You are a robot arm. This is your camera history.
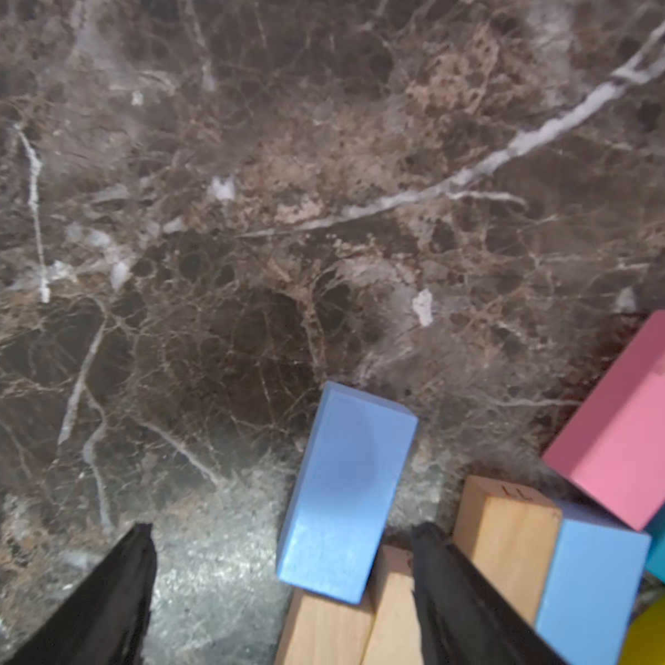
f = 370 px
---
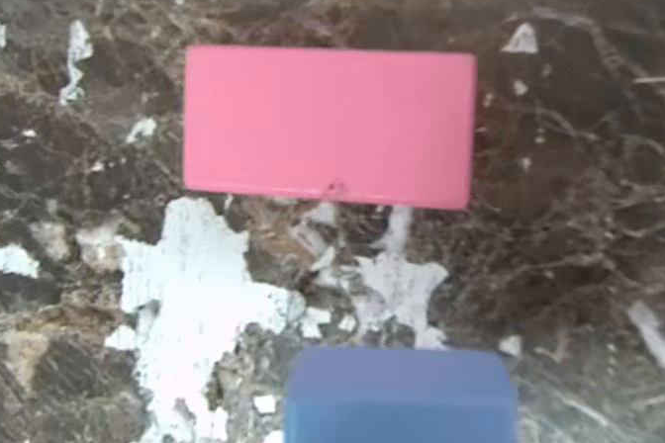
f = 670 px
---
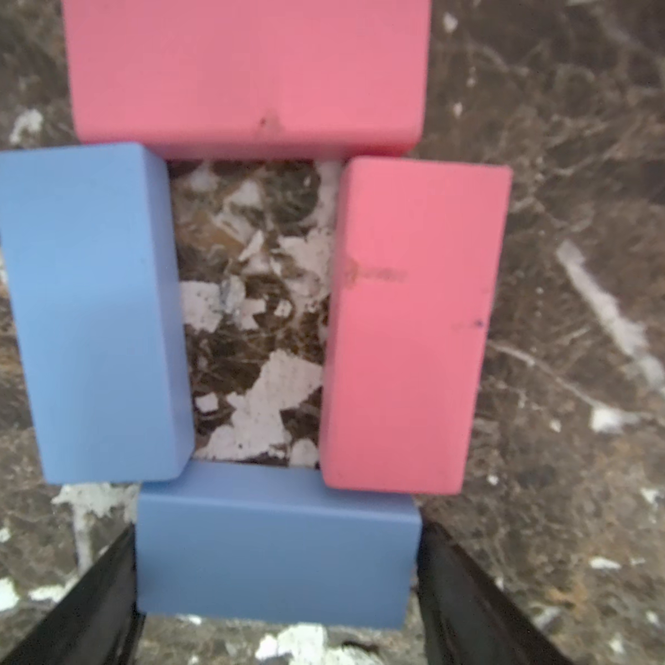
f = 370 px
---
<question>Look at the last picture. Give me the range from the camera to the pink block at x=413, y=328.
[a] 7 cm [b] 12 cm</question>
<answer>[a] 7 cm</answer>
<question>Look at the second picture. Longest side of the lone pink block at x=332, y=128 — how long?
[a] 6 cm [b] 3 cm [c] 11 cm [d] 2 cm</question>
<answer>[a] 6 cm</answer>
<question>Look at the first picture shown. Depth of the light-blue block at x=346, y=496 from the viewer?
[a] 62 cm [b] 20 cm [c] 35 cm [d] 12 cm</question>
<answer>[d] 12 cm</answer>
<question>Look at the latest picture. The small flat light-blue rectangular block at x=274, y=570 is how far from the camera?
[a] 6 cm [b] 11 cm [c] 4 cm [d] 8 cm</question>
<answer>[d] 8 cm</answer>
